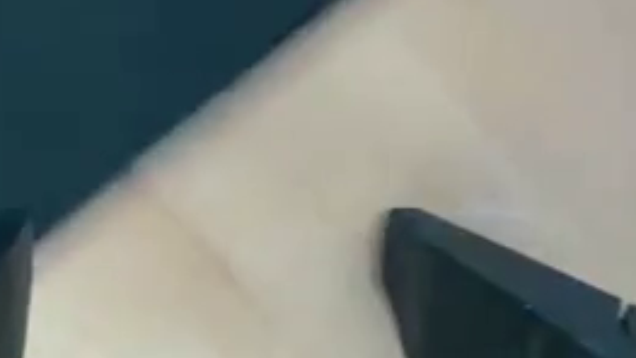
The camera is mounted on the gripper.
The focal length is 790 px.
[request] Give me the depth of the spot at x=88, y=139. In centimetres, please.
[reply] 12.4 cm
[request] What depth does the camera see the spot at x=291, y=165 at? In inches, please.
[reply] 4.6 in
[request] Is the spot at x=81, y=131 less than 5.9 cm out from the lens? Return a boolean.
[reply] false
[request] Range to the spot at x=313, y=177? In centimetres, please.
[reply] 11.6 cm
